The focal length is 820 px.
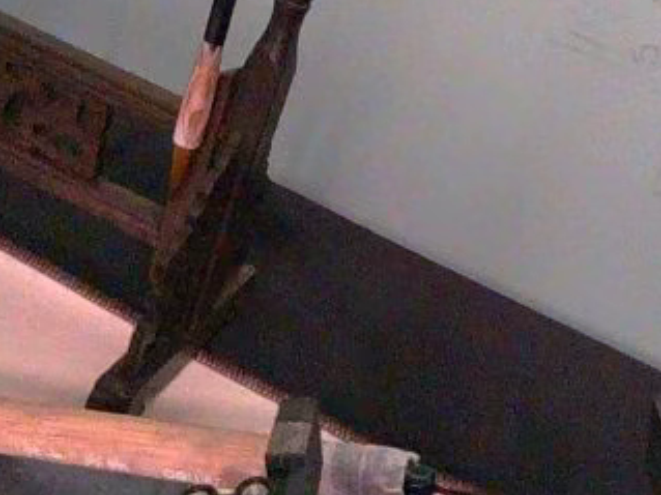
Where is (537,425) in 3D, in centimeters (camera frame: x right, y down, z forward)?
(9.5, 8.1, 37.2)

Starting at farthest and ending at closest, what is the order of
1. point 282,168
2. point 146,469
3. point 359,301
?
point 282,168 → point 359,301 → point 146,469

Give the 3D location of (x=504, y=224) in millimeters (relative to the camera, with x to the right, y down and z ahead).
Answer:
(96, -13, 442)

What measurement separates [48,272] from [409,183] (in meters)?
0.190

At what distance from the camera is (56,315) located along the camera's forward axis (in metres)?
0.346

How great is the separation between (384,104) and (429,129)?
0.094 feet

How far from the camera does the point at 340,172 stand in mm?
469

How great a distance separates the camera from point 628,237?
1.366 feet

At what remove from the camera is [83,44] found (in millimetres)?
502

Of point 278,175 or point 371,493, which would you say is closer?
point 371,493

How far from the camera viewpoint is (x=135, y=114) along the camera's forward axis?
298mm

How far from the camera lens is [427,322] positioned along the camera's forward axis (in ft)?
1.355

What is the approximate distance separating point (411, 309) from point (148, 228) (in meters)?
0.153

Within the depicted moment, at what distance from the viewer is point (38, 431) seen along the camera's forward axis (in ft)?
0.709

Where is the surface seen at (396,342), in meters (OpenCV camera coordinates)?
(0.032, 0.045, 0.394)

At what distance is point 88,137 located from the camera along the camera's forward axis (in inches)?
12.36

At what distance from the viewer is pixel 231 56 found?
467 millimetres

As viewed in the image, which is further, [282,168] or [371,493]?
[282,168]

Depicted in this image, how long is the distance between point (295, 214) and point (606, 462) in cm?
20.7

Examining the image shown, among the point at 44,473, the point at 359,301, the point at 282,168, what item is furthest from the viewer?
the point at 282,168

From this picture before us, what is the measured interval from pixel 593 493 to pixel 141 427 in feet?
0.719

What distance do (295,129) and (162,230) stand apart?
190 millimetres

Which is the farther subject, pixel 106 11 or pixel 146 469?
pixel 106 11
